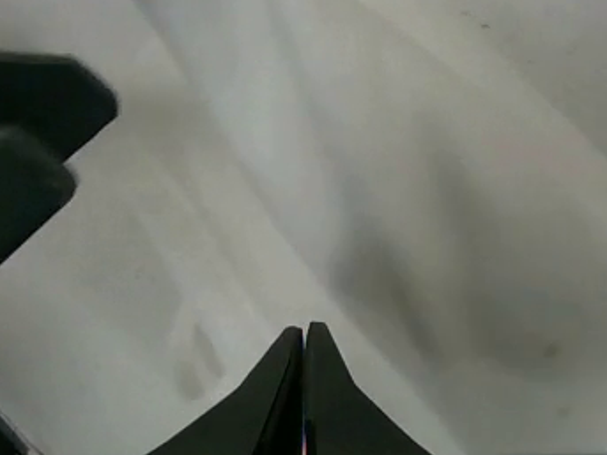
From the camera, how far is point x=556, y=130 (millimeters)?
156 millimeters.
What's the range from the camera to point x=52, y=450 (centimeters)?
33 centimeters.
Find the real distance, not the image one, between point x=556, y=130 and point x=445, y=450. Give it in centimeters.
9 centimeters.
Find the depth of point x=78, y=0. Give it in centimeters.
26 centimeters.
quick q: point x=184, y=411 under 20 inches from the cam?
Yes.
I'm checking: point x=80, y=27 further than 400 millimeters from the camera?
No.
